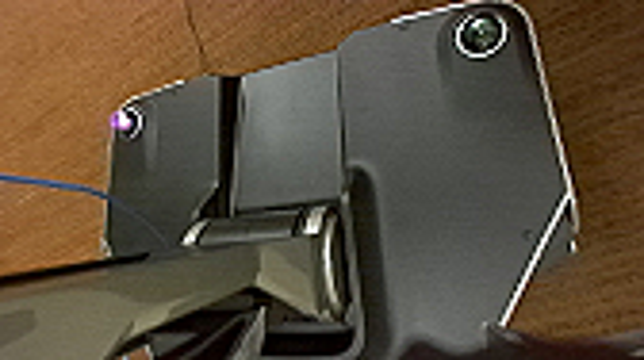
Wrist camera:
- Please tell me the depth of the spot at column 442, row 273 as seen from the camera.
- Roughly 38.0 centimeters.
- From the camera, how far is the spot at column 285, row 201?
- It's 48.9 centimeters away.
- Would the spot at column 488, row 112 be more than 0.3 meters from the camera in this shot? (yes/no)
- yes
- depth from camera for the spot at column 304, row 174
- 49.2 centimeters from the camera.
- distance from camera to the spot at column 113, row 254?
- That's 56.2 centimeters.
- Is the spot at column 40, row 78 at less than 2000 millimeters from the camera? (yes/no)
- yes
